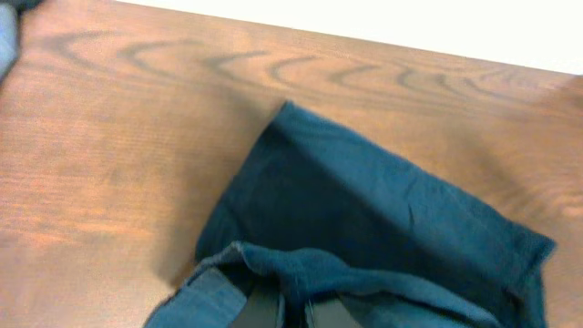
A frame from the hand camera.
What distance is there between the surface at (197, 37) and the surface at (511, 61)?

670 millimeters.

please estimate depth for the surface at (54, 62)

367 millimeters.

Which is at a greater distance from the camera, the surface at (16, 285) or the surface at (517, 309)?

The surface at (517, 309).

